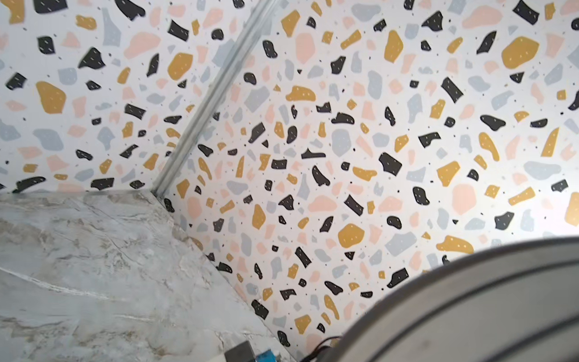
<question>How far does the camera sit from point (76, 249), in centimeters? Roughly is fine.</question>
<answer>I'd estimate 57 centimeters.</answer>
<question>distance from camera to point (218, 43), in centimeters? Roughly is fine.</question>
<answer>Close to 76 centimeters.</answer>
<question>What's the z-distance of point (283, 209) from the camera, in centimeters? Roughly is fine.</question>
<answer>Close to 80 centimeters.</answer>
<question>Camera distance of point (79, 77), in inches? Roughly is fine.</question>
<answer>Around 23 inches.</answer>
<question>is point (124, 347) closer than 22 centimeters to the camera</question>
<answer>no</answer>
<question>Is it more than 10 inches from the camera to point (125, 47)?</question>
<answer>yes</answer>
